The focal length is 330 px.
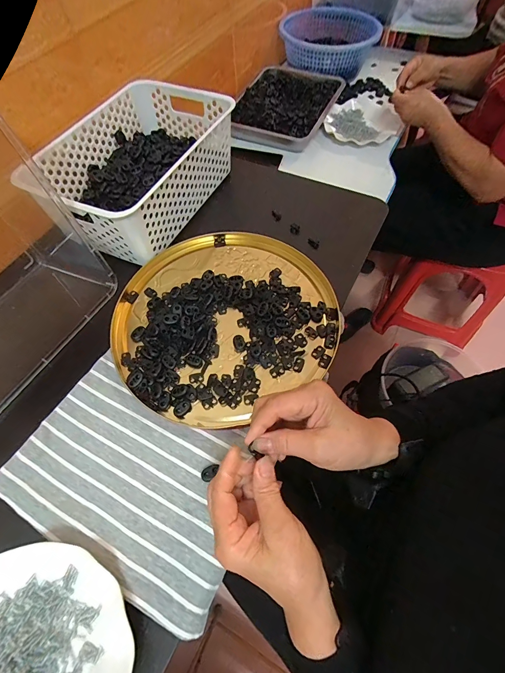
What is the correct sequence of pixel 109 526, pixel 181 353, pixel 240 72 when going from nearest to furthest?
pixel 109 526 < pixel 181 353 < pixel 240 72

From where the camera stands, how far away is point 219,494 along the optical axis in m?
0.268

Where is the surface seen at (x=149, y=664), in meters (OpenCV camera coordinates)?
(-0.091, 0.287, 0.277)

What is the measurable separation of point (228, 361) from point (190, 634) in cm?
26.7

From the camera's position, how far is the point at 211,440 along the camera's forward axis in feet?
1.196

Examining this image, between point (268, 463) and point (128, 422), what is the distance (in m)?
0.188

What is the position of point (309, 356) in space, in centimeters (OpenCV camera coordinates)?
(7.2, 2.6, 41.1)

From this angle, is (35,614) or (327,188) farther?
(327,188)

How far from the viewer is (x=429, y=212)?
0.870m

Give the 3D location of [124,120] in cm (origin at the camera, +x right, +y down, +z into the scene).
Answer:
(-22.7, -38.2, 58.1)

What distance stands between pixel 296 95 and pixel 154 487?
3.493 ft

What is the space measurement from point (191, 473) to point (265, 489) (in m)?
0.112

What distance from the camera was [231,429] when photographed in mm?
370

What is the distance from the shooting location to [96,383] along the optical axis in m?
0.405

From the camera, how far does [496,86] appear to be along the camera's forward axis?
2.307ft

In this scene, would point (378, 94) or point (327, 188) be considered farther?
point (378, 94)

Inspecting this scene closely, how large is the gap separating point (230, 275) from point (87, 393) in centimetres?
24.8

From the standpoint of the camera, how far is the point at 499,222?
0.766 m

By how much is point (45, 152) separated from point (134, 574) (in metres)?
0.562

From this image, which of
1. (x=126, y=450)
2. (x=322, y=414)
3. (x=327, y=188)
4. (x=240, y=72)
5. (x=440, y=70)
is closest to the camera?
(x=322, y=414)

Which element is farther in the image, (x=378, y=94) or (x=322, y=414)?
(x=378, y=94)

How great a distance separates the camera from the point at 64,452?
364 mm

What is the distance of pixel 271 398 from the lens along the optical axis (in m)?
0.293
